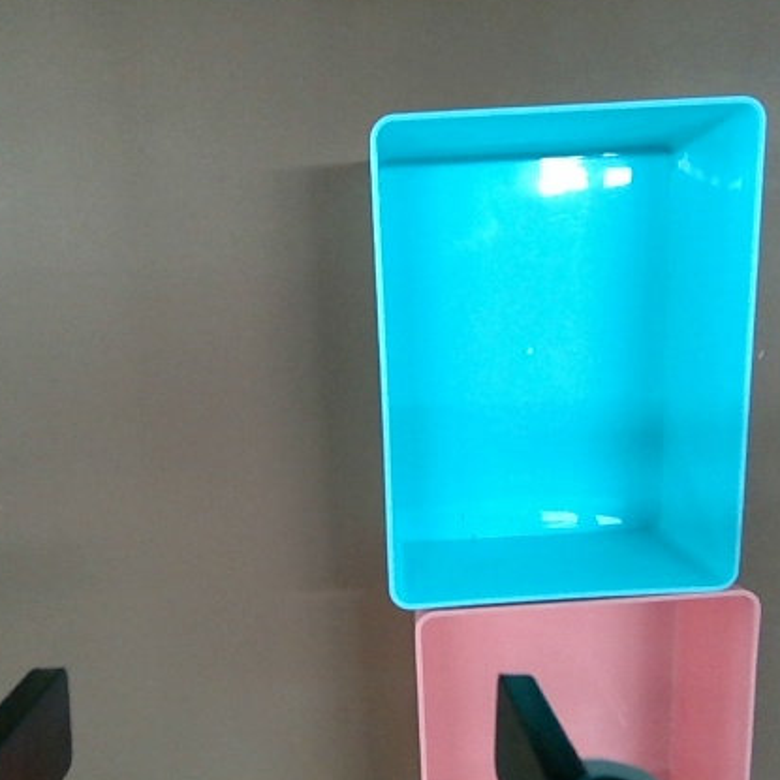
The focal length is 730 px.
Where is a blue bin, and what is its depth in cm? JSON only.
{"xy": [568, 249], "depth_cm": 54.7}
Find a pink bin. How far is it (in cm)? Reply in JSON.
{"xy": [647, 677], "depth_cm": 61.1}
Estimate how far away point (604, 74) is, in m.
0.527
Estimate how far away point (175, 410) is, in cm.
56.8
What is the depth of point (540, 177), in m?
0.538
